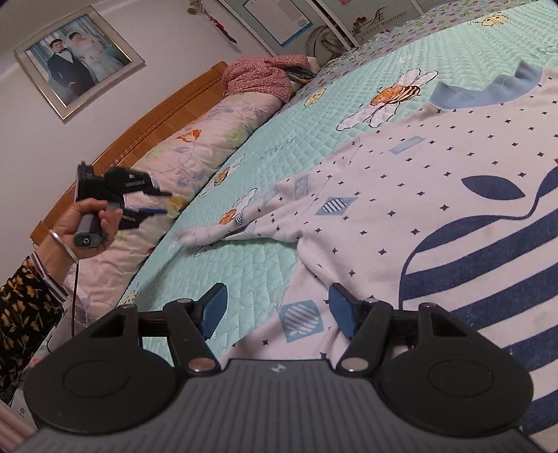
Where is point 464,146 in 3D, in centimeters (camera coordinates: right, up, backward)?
(13.3, 5.8, -14.6)

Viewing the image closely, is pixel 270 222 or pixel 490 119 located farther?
pixel 270 222

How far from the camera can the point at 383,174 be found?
196 mm

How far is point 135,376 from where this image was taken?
0.049m

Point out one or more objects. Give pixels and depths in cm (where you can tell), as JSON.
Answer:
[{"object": "sleeve", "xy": [243, 223]}, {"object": "shirt", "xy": [401, 209], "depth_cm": 15.6}]

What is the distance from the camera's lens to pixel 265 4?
1754 millimetres

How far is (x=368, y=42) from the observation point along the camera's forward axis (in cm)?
103.1

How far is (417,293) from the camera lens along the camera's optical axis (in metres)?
0.110

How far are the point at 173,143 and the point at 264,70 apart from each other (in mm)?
636

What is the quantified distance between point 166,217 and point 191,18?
2.081 m

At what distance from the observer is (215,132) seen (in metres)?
0.937

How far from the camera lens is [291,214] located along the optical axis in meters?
0.246

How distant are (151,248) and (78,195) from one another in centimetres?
44.3

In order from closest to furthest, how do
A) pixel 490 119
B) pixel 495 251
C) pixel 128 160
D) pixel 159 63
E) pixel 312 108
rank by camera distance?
pixel 495 251
pixel 490 119
pixel 312 108
pixel 128 160
pixel 159 63

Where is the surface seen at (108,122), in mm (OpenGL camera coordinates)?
(-1082, 665, -1280)

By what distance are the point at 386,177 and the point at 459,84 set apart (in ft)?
0.594

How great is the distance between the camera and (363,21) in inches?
61.55

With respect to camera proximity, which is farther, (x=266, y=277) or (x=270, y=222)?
(x=270, y=222)
